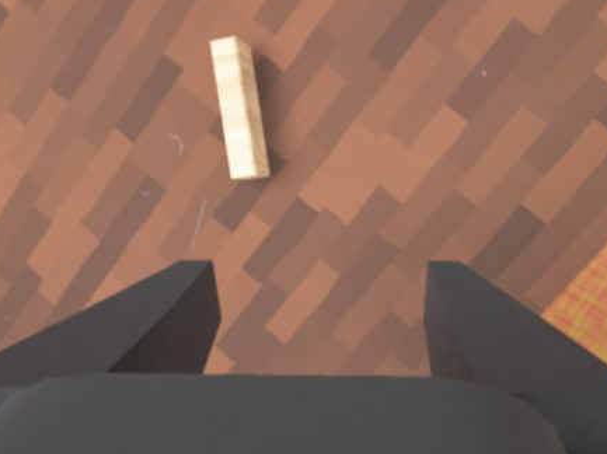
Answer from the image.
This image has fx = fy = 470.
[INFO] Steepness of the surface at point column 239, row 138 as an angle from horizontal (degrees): 0
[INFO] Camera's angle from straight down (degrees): 16
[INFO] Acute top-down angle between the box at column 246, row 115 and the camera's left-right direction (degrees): 81
